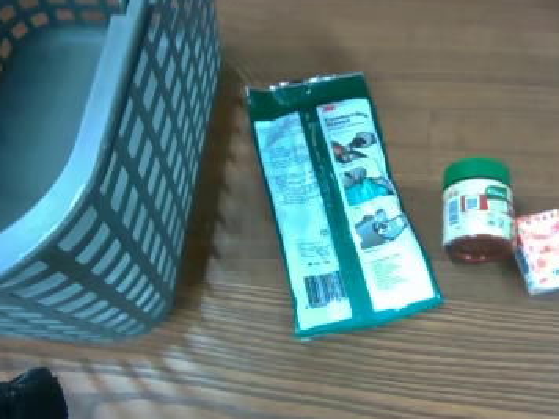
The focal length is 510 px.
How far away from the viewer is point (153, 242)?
0.379 meters

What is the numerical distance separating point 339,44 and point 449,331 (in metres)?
0.370

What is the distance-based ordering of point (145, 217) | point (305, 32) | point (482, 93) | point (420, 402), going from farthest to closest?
point (305, 32) → point (482, 93) → point (420, 402) → point (145, 217)

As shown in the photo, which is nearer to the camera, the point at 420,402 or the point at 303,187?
the point at 420,402

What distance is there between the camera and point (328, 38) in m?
0.632

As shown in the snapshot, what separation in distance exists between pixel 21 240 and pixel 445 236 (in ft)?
1.142

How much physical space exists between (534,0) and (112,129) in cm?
62.0

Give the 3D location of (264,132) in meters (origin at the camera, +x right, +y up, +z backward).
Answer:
(-0.014, 0.083, -0.564)

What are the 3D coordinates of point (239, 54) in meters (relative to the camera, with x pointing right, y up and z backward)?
(-0.046, 0.188, -0.633)

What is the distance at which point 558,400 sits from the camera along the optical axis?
41.5 cm

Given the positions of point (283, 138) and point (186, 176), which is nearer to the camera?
point (186, 176)

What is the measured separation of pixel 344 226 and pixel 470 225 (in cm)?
12.2

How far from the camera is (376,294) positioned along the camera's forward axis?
46.1 centimetres

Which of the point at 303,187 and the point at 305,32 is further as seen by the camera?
the point at 305,32

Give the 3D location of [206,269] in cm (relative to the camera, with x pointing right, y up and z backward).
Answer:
(-6.8, -5.8, -50.8)

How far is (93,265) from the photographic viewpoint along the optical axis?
303 millimetres

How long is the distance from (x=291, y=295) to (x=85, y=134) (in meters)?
0.276

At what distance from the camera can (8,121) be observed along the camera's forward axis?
59.4 centimetres

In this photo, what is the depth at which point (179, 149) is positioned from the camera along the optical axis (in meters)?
0.423

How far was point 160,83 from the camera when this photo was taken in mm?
350

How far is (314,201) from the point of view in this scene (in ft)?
1.676

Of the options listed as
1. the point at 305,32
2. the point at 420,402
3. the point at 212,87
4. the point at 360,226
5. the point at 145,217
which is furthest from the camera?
the point at 305,32

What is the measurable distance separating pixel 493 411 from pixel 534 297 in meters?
0.117
